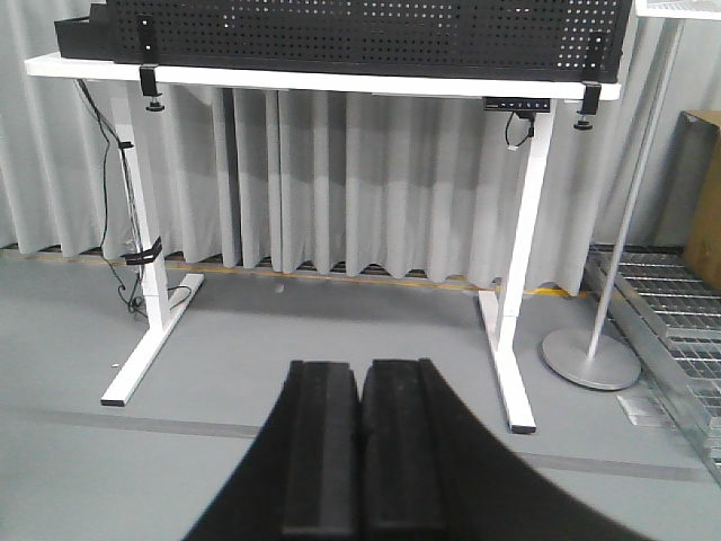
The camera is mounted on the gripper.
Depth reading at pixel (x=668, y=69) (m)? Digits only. 1.33
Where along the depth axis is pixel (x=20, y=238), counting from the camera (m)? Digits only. 2.13
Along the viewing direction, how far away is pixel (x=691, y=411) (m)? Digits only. 1.41
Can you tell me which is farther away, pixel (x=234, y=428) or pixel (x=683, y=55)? pixel (x=683, y=55)
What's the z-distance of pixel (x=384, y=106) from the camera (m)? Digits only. 1.84
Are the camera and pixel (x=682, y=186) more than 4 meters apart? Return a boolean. False
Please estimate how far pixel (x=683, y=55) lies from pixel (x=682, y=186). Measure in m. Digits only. 0.47
